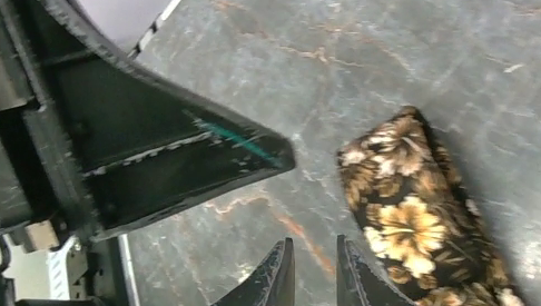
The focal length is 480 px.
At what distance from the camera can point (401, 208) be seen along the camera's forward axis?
7.24 inches

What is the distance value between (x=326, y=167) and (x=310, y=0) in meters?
0.115

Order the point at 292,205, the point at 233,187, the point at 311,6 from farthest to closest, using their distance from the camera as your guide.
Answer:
the point at 311,6 → the point at 292,205 → the point at 233,187

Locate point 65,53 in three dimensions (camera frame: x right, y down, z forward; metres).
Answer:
(-0.066, -0.032, 0.166)

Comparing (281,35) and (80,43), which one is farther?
(281,35)

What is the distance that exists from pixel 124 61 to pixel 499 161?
155 millimetres

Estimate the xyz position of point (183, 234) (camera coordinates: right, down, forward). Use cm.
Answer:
(-6.1, 5.9, 34.8)

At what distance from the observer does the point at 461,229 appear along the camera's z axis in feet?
0.583

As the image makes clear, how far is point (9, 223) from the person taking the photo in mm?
159

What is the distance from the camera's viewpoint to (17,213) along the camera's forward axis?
0.159 meters

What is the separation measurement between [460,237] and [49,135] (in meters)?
0.148

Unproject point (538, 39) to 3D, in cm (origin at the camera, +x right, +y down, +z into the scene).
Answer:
(11.7, -5.0, 20.3)

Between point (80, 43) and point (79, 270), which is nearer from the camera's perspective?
point (80, 43)

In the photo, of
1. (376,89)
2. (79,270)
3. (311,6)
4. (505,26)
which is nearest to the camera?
(505,26)

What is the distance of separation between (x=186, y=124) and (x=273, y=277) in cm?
8.7

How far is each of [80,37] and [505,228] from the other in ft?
0.573

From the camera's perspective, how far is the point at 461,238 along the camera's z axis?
175 millimetres

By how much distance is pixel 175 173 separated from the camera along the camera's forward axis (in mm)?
182

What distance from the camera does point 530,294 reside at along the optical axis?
6.98 inches

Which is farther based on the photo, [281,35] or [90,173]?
[281,35]

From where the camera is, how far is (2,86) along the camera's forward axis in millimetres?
160

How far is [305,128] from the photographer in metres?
0.289

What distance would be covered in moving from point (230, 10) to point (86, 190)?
0.794 ft
